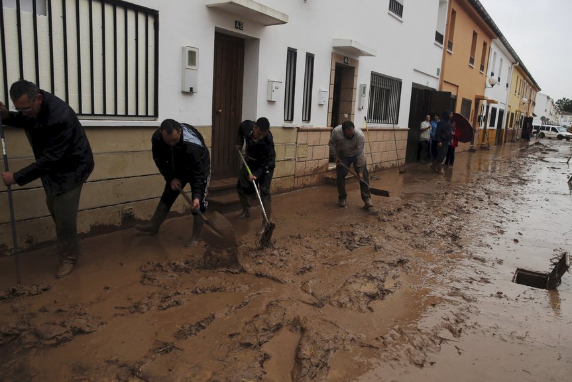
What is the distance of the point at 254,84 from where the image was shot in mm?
7177

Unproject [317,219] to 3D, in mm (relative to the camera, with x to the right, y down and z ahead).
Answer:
(493, 447, 6759)

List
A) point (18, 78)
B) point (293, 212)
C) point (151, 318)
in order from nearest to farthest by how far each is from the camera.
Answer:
point (151, 318), point (18, 78), point (293, 212)

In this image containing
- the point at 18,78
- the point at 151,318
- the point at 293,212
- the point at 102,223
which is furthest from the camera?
the point at 293,212

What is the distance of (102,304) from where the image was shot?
12.0ft

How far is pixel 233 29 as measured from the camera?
653 centimetres

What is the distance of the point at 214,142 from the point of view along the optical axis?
23.1ft

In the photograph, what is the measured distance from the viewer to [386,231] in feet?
20.7

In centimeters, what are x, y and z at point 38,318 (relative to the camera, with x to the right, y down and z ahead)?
(-189, 97, 336)

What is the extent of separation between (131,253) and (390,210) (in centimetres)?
456

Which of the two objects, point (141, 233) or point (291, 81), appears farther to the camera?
point (291, 81)

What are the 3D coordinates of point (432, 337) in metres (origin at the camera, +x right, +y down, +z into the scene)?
(1.16, 1.17, 3.44)

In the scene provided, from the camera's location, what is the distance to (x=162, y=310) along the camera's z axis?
143 inches

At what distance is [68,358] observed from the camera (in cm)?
289

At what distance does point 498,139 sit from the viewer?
31.3m

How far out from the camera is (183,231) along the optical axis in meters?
5.67

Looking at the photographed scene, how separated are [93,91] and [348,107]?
649 centimetres

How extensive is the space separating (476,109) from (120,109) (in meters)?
20.8

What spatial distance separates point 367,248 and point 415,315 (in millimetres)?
1765

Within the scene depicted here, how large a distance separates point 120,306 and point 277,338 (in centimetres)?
135

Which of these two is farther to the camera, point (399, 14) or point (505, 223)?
point (399, 14)

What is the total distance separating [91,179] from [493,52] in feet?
81.2
